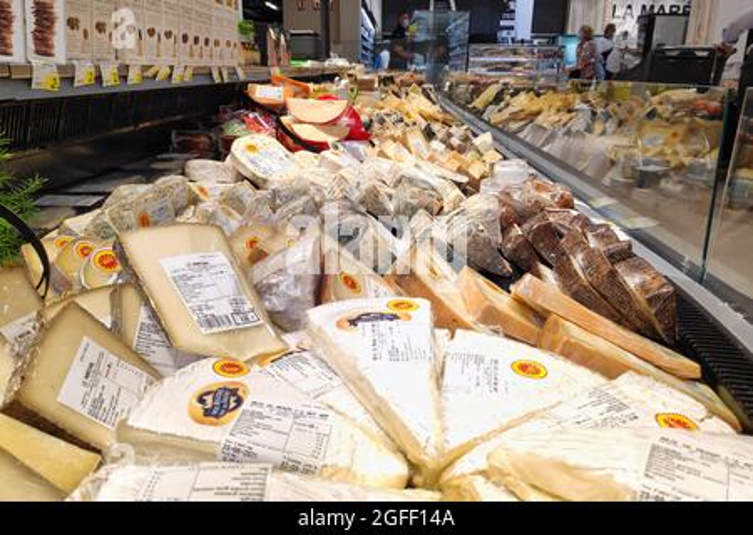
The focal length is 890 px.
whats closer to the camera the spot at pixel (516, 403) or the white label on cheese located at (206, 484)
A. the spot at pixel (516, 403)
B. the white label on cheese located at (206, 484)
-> B
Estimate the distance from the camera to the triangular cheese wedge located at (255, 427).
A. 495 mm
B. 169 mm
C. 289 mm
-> A
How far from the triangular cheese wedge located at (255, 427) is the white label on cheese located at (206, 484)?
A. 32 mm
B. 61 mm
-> B
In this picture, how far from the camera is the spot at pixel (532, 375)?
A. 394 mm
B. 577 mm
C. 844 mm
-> B
